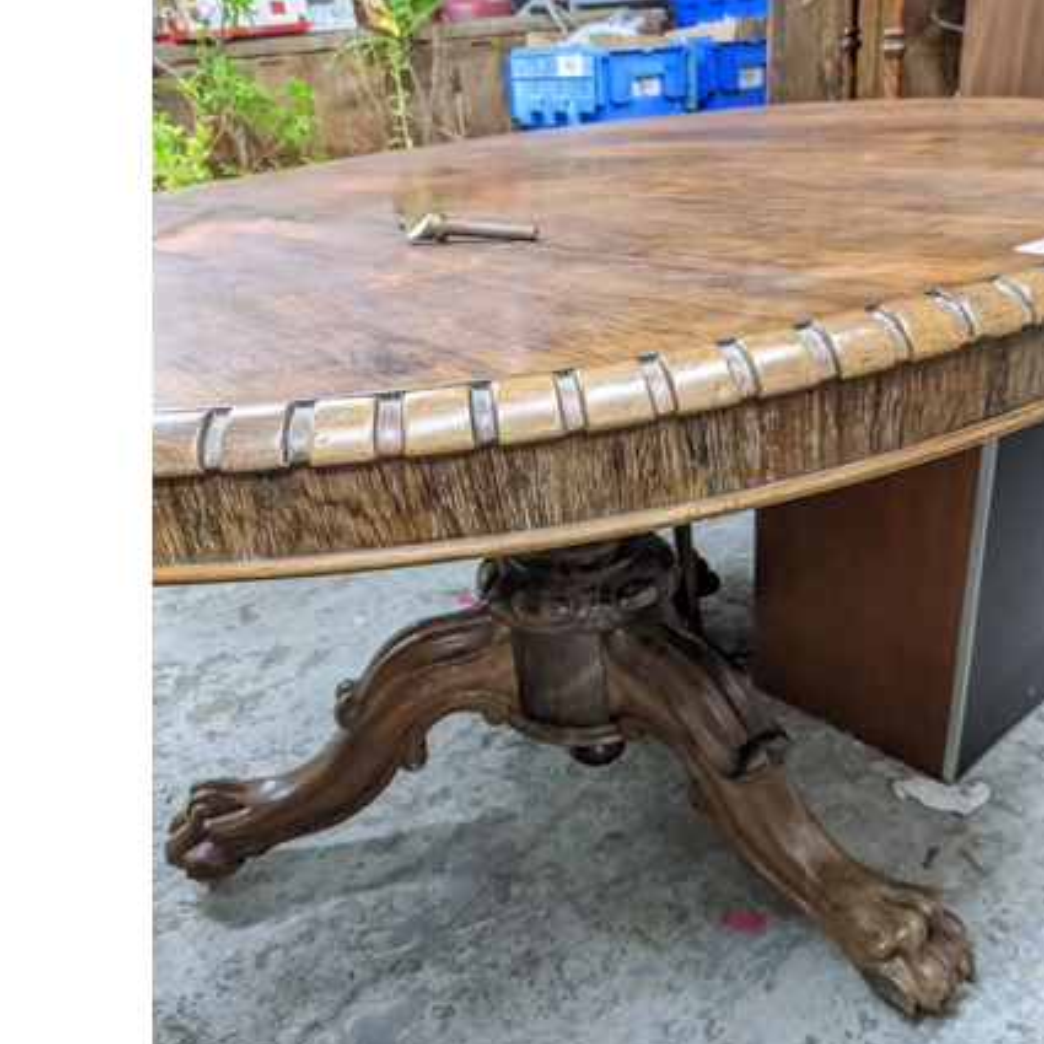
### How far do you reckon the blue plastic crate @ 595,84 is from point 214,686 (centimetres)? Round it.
201 centimetres

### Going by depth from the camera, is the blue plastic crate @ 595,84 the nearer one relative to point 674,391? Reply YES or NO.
NO

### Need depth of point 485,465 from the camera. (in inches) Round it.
33 inches

